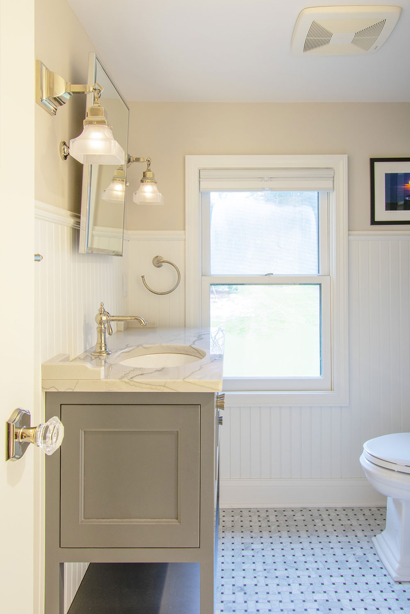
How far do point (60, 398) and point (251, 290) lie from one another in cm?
152

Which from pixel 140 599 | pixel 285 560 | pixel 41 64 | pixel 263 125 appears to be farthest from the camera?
pixel 263 125

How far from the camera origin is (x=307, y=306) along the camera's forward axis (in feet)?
8.73

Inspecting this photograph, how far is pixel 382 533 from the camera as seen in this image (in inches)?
84.3

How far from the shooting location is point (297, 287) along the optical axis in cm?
266

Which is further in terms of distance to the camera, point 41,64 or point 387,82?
point 387,82

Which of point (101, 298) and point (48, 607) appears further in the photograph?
point (101, 298)

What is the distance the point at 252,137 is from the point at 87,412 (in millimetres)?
1856

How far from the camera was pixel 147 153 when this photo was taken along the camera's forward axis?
256cm

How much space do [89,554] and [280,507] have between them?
147 centimetres

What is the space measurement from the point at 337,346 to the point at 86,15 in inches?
78.5

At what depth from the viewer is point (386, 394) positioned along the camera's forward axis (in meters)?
2.59

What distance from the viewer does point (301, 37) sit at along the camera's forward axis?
1835 mm

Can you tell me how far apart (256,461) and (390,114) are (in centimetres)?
212

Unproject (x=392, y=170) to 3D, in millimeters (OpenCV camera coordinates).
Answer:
(1061, -775, 2559)

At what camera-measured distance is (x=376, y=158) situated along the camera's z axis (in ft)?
8.38

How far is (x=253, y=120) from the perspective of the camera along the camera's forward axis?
2559mm

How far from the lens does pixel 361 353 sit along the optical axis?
2592 mm

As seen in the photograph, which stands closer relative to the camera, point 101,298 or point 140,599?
point 140,599

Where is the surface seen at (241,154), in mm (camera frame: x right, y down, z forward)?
(207, -858, 2543)

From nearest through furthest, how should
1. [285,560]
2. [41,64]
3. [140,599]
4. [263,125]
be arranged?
1. [41,64]
2. [140,599]
3. [285,560]
4. [263,125]

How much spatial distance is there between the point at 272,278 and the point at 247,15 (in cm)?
134

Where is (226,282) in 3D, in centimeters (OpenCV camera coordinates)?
(12, -15, 264)
